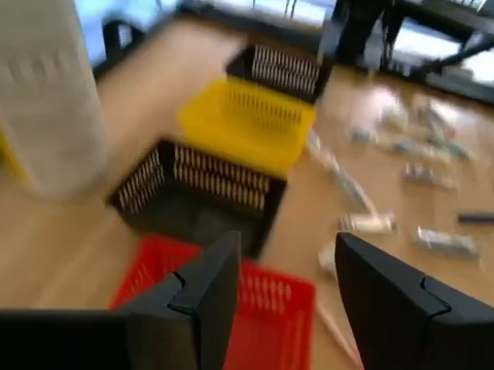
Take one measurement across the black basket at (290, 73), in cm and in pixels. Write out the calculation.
True span ≈ 15.1 cm
Opposite edges: (237, 54), (324, 85)
Span in pixels = √((324 - 237)² + (85 - 54)²) = 92 px
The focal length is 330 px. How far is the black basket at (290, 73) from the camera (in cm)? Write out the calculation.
Depth = focal length · true span / span in pixels = 330 · 15.1 / 92 = 54.2 cm
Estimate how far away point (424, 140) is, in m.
0.543
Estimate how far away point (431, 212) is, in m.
0.441
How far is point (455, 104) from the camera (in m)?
0.647
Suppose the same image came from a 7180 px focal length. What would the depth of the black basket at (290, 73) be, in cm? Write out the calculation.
Depth = focal length · true span / span in pixels = 7180 · 15.1 / 92 = 1178.5 cm
